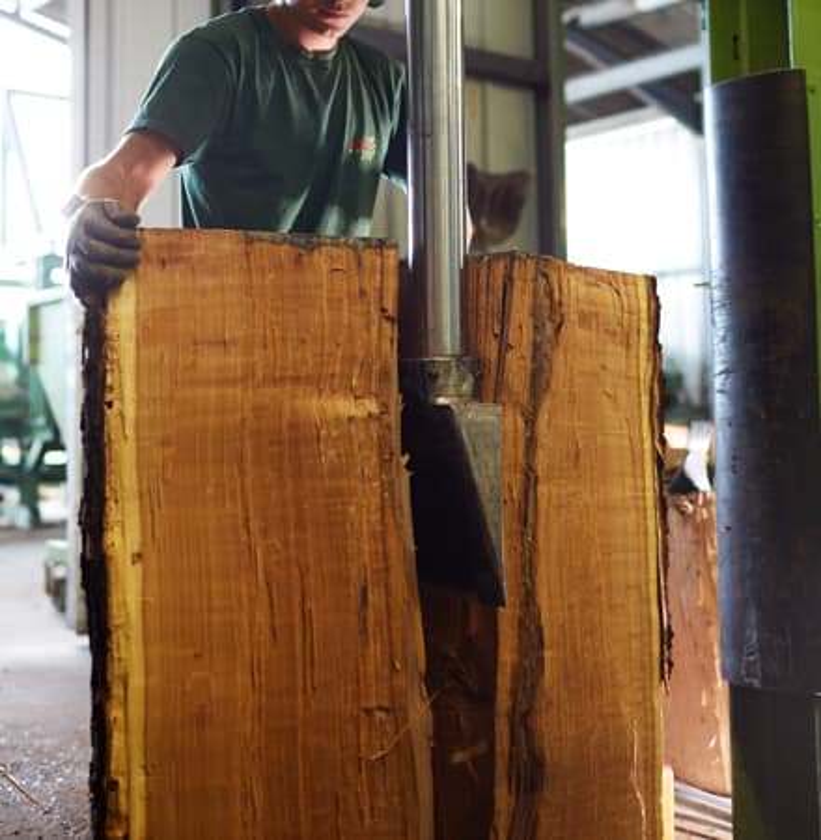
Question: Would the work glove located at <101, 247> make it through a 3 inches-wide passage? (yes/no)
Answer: no

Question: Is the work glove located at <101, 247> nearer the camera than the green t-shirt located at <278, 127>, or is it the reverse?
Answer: The work glove is closer.

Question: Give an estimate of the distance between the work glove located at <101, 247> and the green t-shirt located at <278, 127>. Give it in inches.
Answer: I get 29.6 inches.

